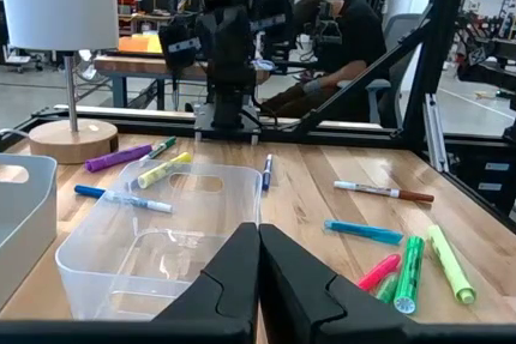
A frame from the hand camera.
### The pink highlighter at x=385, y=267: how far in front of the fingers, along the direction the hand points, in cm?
approx. 23.4 cm

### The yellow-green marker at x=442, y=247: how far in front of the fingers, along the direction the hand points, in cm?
approx. 26.6 cm

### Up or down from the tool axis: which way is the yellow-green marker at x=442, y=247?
down

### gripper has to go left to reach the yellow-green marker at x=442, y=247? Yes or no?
no

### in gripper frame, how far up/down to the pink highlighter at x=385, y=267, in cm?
15.9 cm down

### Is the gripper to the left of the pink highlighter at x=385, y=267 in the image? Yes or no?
yes

